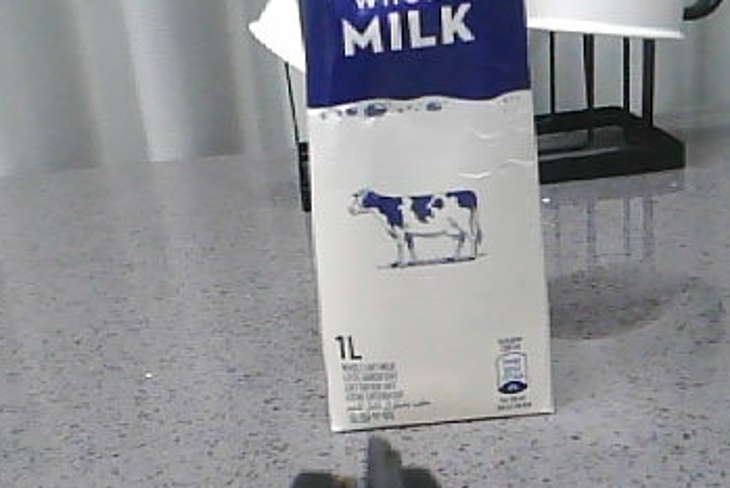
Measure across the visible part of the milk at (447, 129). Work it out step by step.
Actual size: about 6.5 cm
Edge pixels: (309, 139), (532, 123)
Size in pixels = sqrt((532 - 309)^2 + (139 - 123)^2) = 224 px
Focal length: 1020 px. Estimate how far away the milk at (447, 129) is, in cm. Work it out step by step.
Distance = focal length * actual size / size in pixels = 1020 * 6.5 / 224 = 29.6 cm
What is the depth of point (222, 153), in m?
0.789
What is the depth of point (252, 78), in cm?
77.6
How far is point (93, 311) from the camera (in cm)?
47.9
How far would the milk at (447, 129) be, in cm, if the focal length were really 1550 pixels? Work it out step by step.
Distance = focal length * actual size / size in pixels = 1550 * 6.5 / 224 = 45.0 cm
